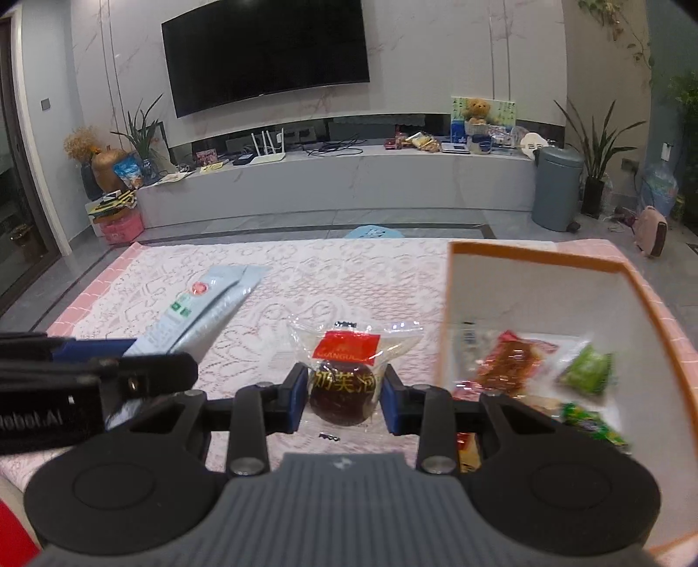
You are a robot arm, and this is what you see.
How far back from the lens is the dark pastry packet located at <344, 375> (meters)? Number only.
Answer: 0.112
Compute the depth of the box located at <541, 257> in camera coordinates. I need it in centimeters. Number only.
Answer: 28.4
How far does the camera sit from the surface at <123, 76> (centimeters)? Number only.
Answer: 144.7
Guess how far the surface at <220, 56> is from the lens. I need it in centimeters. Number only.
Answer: 135.6
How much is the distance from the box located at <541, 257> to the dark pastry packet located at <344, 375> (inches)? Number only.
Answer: 10.6
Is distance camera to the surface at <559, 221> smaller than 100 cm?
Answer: No
